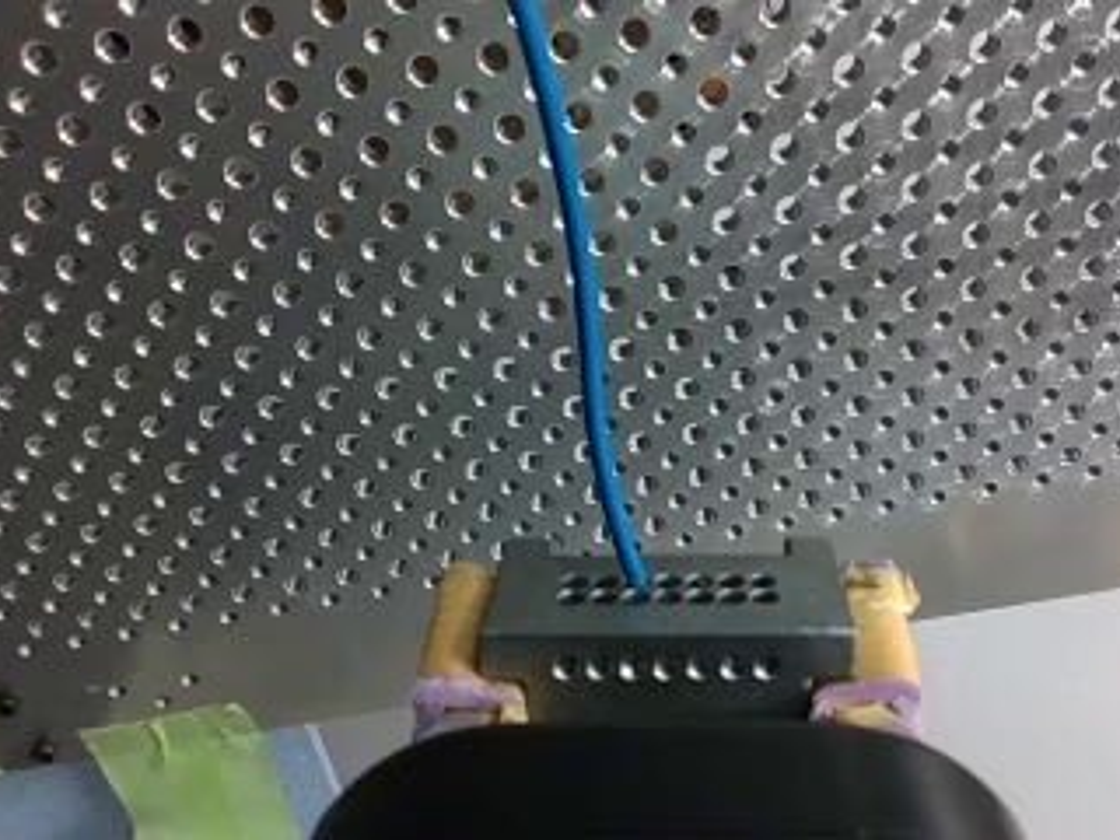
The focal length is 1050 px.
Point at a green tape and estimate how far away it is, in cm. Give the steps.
Location: (187, 764)
Edges: (119, 797), (270, 768)
Span in the image = sqrt((270 - 119)^2 + (797 - 768)^2) = 154 px
Physical span ≈ 6.8 cm
Distance = focal length * physical span / span in the image = 1050 * 6.8 / 154 = 46.4 cm
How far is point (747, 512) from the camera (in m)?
0.405
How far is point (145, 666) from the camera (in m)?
0.421
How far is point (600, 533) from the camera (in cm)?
40.5
